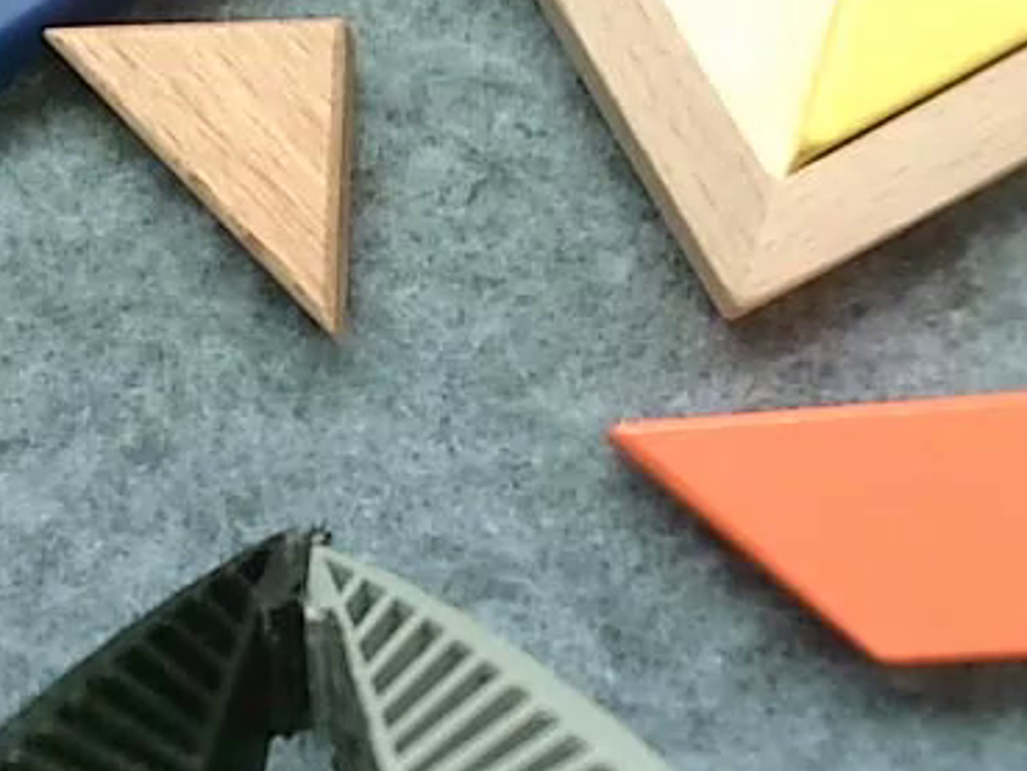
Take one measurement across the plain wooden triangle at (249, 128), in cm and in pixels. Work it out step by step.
Actual span ≈ 2.4 cm
Endpoints: (188, 188), (351, 31)
Span in the image = √((351 - 188)² + (188 - 31)²) = 226 px
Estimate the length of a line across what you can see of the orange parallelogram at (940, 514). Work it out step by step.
Actual span ≈ 2.5 cm
Endpoints: (934, 400), (948, 661)
Span in the image = √((948 - 934)² + (661 - 400)²) = 261 px
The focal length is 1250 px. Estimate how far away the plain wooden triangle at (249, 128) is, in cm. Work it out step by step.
Distance = focal length · actual span / span in the image = 1250 · 2.4 / 226 = 13.3 cm
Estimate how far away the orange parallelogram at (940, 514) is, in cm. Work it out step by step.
Distance = focal length · actual span / span in the image = 1250 · 2.5 / 261 = 12.0 cm
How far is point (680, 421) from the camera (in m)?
0.125
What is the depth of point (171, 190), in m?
0.144
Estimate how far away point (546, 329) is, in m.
0.137
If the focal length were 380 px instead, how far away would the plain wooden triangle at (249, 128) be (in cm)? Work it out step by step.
Distance = focal length · actual span / span in the image = 380 · 2.4 / 226 = 4.0 cm
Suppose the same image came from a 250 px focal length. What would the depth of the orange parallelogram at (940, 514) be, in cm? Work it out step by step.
Distance = focal length · actual span / span in the image = 250 · 2.5 / 261 = 2.4 cm
